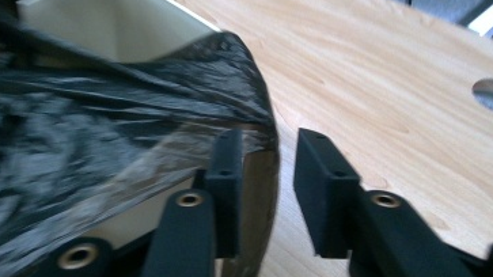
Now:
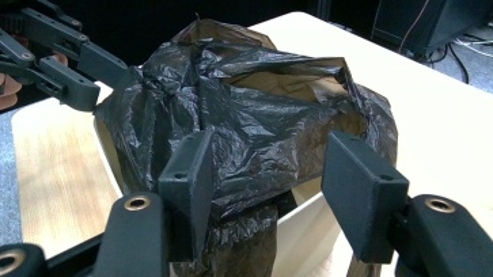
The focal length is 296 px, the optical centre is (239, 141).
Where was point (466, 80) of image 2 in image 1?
[409, 1]
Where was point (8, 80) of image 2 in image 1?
out of view
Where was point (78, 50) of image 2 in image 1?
out of view
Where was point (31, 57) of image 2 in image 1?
out of view
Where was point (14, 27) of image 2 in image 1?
out of view
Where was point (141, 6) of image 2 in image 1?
out of view
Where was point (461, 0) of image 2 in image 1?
out of view
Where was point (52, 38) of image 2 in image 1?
out of view
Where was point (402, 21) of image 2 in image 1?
out of view
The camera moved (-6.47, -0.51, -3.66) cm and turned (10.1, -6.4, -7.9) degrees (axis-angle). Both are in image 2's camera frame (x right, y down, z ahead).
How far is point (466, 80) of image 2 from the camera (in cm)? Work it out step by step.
In image 1: (409, 1)
Lens distortion: small
Without the rotation = (409, 1) rotated by (-10.1, 6.4, 7.9) degrees = (459, 79)
Parallax in x = 459 - 466 = -7 px, too small to triangulate
Depth ≈ 143.4 cm
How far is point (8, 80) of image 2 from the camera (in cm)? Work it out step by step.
In image 1: out of view, so can't triangulate
Depth ≈ 23.4 cm
